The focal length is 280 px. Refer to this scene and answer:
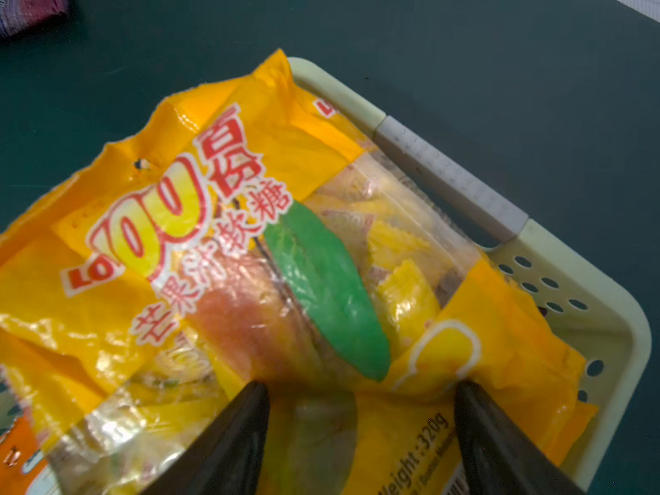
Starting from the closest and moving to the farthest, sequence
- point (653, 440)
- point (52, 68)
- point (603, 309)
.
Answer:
point (603, 309) < point (653, 440) < point (52, 68)

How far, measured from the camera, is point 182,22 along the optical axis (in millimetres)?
271

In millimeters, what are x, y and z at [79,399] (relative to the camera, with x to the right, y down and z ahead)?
(-71, 40, 87)

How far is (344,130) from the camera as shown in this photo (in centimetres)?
9.6

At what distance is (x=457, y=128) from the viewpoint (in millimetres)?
221

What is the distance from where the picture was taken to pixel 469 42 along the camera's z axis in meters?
0.239

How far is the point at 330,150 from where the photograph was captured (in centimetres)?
9.0

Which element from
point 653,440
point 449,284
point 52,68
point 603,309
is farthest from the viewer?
point 52,68

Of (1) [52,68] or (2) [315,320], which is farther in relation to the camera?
(1) [52,68]

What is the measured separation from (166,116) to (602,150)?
301 mm

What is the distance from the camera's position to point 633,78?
0.709ft

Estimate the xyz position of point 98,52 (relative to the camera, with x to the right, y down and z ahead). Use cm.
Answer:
(-20.8, -16.5, 27.0)

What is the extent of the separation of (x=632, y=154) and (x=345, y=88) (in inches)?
9.79

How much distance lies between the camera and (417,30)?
248 millimetres

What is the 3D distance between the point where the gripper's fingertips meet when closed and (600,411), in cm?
10.0

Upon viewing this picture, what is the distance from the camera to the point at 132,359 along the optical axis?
88 mm

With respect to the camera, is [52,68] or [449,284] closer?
[449,284]

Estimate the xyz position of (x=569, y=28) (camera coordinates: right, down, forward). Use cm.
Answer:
(22.4, -19.1, 23.3)

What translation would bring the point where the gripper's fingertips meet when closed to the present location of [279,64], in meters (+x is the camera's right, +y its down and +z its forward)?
(-0.028, -0.112, 0.007)

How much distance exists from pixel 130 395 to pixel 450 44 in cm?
31.1

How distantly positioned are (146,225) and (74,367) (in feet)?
0.140

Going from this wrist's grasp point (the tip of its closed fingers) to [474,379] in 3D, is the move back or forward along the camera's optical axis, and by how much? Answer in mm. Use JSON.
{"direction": "back", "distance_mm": 20}

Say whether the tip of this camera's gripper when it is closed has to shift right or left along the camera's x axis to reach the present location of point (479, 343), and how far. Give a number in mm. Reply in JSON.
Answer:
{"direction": "right", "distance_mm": 31}

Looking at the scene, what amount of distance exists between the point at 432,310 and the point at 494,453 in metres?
0.031

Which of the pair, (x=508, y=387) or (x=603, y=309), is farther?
(x=603, y=309)

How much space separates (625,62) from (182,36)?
40.3 centimetres

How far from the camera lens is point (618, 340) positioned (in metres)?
0.108
